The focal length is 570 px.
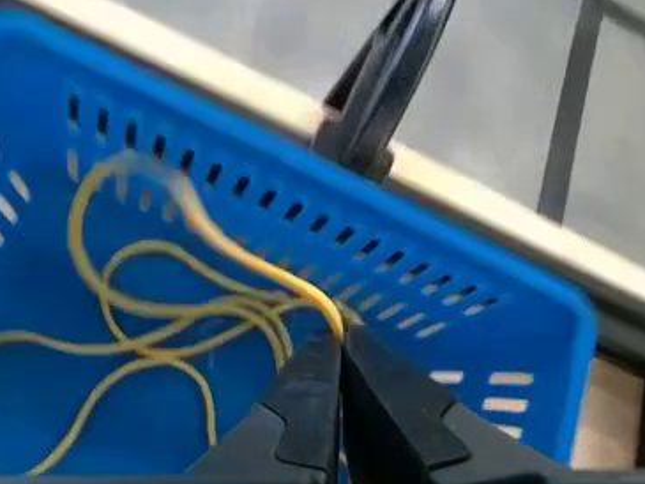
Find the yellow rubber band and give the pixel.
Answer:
(297,304)

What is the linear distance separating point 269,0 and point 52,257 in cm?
113.0

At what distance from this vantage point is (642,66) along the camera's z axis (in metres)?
1.606

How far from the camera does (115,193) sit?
0.522 feet

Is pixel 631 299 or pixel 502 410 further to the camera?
pixel 631 299

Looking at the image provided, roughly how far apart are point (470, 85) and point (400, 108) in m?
1.301

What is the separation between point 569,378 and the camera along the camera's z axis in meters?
0.138

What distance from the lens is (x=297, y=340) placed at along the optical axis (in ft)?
0.560

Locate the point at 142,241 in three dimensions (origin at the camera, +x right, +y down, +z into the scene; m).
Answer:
(-0.052, 0.000, 0.163)

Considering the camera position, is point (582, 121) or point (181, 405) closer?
point (181, 405)

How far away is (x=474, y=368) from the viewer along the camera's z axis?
166 millimetres

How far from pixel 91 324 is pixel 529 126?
54.97 inches

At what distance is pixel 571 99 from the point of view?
147.5cm

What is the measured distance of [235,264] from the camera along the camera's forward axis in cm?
16.8

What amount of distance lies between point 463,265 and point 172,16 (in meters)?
1.090

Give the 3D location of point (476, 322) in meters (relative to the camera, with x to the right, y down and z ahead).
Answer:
(0.042, 0.022, 0.161)

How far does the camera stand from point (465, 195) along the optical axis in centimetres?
19.5

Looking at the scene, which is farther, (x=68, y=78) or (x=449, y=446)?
(x=68, y=78)
